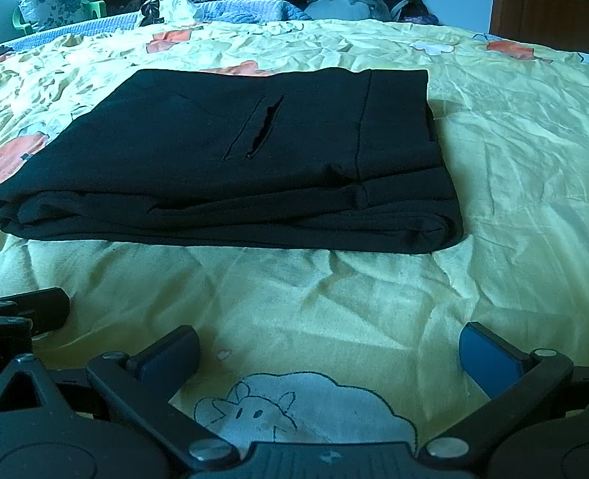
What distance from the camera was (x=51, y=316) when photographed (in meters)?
0.15

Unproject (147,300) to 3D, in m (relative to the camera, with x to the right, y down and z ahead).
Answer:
(-0.064, 0.026, 0.167)

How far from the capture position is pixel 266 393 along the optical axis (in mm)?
130

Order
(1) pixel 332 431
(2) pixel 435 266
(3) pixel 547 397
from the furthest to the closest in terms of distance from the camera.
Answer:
(2) pixel 435 266 → (1) pixel 332 431 → (3) pixel 547 397

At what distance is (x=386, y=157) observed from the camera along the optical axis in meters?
0.19

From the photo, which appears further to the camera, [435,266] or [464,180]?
[464,180]

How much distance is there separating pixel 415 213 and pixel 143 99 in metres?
0.23

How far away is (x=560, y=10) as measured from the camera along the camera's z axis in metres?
1.69

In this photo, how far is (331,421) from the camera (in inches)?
4.72

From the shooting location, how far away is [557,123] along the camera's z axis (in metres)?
0.29

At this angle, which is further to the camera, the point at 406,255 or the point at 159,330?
the point at 406,255

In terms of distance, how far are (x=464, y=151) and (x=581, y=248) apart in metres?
0.11

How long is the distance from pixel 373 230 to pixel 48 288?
0.16m

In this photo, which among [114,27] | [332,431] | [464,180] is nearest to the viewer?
[332,431]

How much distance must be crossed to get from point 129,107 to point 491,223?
0.27 meters

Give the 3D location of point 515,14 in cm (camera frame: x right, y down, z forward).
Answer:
(125.8, -132.6, 183.8)

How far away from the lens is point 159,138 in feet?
0.79

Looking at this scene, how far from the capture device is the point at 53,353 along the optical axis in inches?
5.72

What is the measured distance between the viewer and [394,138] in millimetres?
216

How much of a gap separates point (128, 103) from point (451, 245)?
0.848 ft

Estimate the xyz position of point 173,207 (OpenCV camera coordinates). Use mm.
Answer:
(-58, -15, 189)

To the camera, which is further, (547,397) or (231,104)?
(231,104)

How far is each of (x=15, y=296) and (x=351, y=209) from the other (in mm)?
156
